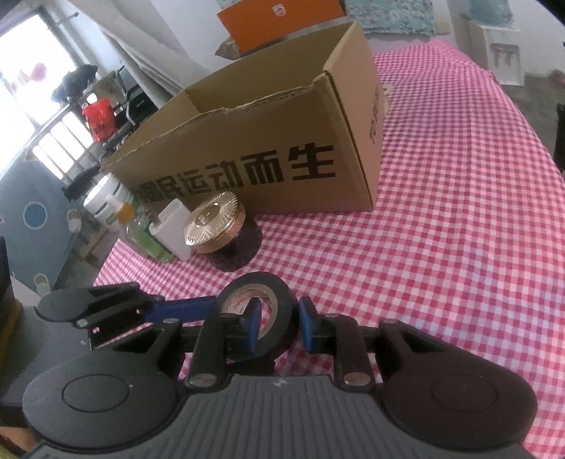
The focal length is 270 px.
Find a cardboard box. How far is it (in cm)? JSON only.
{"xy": [283, 128], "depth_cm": 15.2}
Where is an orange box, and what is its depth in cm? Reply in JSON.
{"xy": [254, 23], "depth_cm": 72.3}
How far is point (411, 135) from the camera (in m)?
0.22
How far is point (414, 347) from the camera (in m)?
0.07
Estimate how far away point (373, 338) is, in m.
0.09
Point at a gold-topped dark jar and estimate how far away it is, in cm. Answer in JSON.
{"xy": [220, 230], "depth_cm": 19.2}
